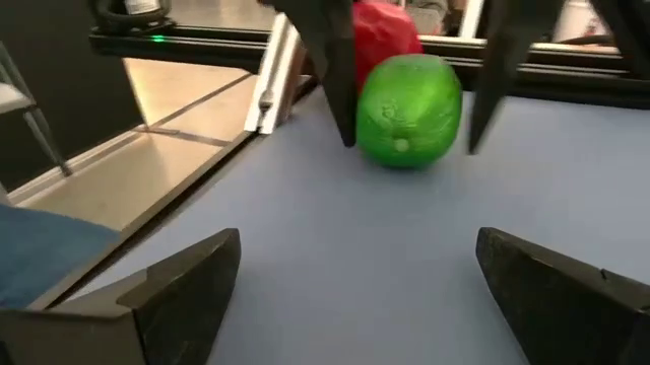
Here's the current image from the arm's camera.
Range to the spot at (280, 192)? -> Roughly 0.149 m.
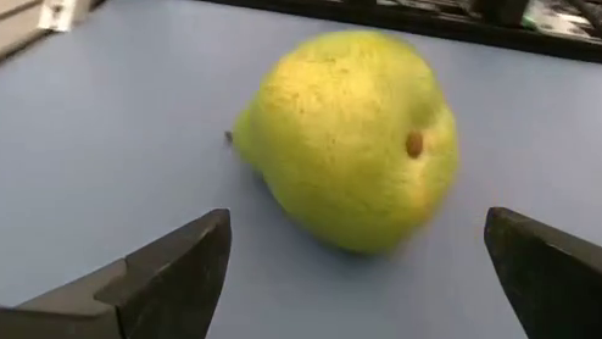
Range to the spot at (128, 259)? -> Roughly 0.077 m.
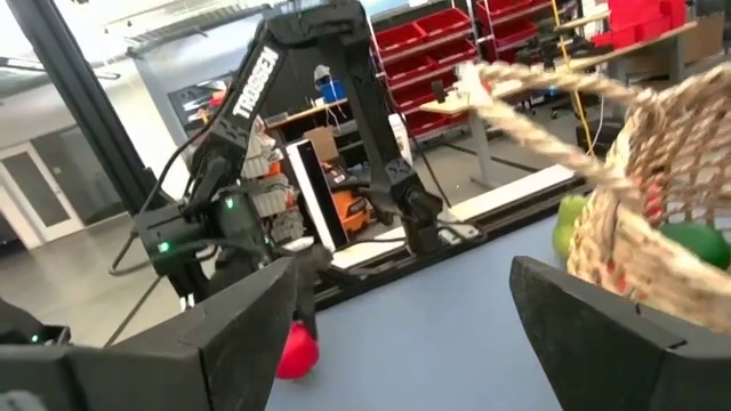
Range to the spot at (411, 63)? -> Roughly 3.647 m.
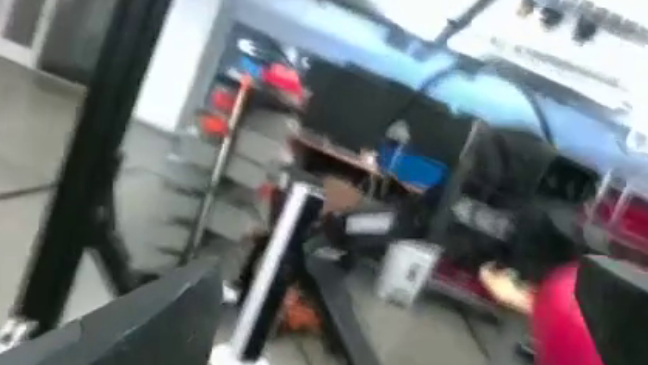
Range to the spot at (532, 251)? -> Roughly 0.341 m.
